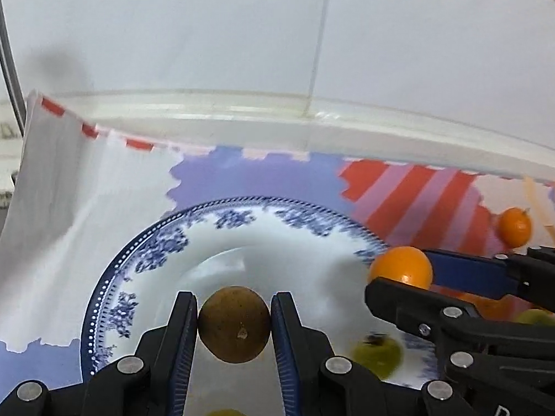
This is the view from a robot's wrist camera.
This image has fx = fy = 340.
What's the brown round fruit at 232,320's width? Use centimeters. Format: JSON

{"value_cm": 2.7}

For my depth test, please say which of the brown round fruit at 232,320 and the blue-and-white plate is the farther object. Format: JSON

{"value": "blue-and-white plate"}

